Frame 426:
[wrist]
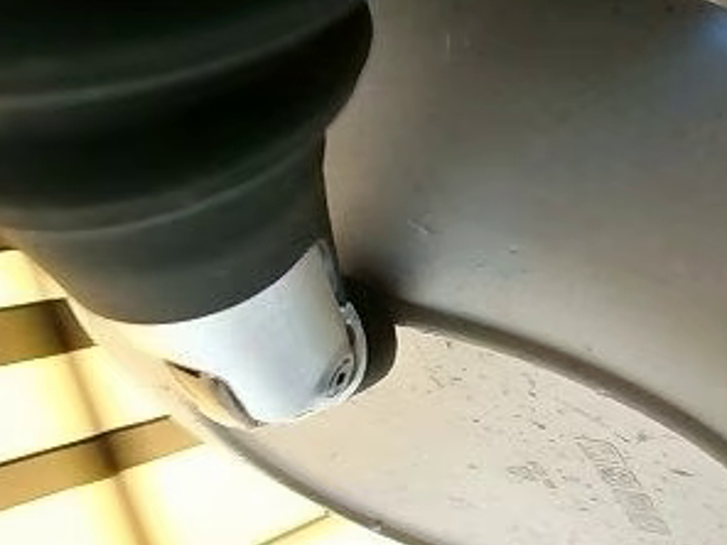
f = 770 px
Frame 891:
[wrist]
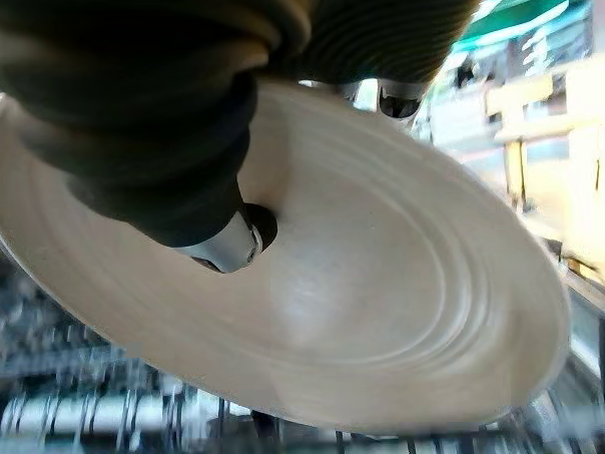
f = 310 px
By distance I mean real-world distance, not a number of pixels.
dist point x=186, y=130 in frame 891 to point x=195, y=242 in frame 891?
Just about 3.1cm.

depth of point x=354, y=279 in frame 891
That's 13.1cm.

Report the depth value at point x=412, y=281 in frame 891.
Roughly 11.7cm.

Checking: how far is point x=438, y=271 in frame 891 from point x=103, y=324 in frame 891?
I'd say 16.7cm.

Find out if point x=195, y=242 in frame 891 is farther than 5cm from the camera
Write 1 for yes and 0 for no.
1

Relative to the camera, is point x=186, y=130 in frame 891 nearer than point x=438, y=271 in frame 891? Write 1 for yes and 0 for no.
1

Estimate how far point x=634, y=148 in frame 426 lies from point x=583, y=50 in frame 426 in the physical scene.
About 1.3cm.

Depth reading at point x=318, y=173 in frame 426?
That's 8.2cm.

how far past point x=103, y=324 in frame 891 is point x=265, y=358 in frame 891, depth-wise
Roughly 3.0cm farther from the camera.

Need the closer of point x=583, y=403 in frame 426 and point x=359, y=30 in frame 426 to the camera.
Point x=359, y=30 in frame 426 is closer.

